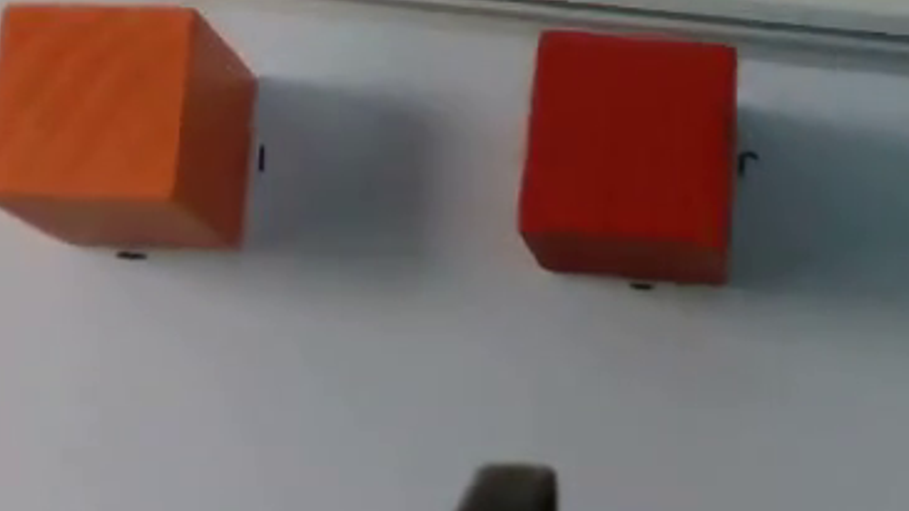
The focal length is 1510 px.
Toward the red cube at pixel [631, 155]: must the orange cube at pixel [108, 130] shift left or right in the frame?
(1) left
(2) right
(2)
Is the red cube at pixel [631, 155] less than 0.02m in width?
(1) No
(2) Yes
(1)
